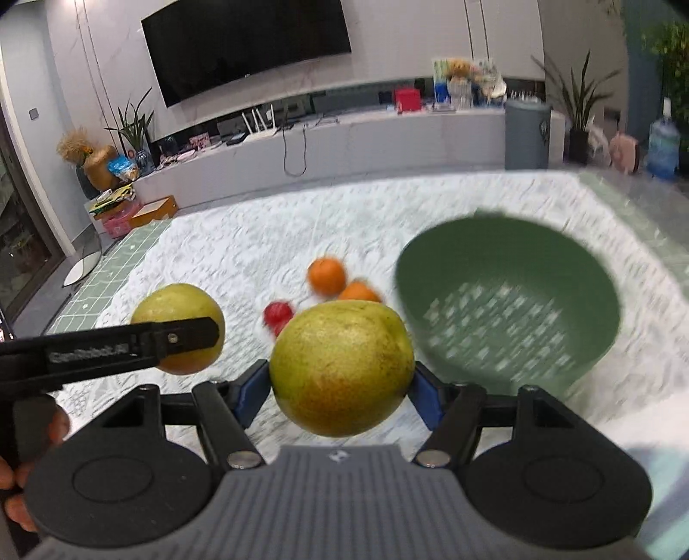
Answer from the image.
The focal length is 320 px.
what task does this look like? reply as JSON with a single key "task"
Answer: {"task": "picking up fruit, probably to put it in the green bowl"}
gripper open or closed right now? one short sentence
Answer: It's closed around a round fruit.
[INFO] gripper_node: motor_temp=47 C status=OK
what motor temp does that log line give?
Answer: 47 C
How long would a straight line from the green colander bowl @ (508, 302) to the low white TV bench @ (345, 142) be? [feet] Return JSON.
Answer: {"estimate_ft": 5}
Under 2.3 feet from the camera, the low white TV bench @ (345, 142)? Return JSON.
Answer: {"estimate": false}
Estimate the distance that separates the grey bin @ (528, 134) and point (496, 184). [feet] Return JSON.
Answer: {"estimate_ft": 4}
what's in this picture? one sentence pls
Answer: A gripper holds a yellow-green round fruit over a white-covered table with a green colander bowl and other fruit, with a living room and wall-mounted TV behind.
